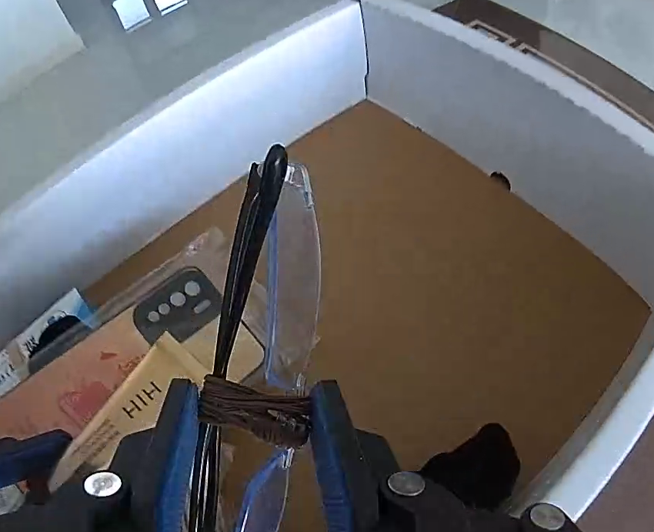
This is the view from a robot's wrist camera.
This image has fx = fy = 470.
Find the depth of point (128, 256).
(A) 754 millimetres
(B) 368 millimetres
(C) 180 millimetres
(B)
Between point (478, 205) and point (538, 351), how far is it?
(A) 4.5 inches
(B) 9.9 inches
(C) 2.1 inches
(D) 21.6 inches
(A)
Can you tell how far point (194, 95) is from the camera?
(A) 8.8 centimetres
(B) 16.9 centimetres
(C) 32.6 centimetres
(C)
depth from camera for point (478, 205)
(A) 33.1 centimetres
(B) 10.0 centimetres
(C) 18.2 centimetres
(A)
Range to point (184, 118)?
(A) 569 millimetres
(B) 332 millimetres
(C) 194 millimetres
(B)
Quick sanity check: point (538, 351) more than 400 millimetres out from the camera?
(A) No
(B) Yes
(A)
